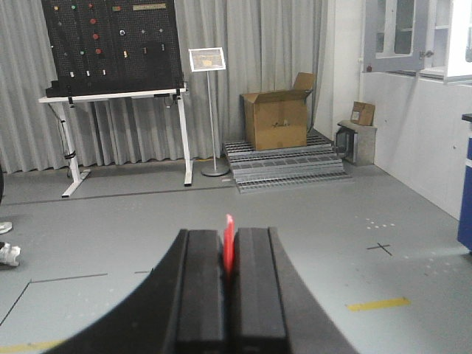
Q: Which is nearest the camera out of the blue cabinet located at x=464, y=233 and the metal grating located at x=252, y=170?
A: blue cabinet
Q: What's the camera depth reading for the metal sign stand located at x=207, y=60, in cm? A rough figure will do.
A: 304
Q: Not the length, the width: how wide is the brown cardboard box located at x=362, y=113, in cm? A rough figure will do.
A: 20
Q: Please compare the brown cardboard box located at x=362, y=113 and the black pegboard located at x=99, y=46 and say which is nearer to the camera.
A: black pegboard
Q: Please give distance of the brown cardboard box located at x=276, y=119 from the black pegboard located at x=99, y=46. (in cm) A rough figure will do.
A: 154
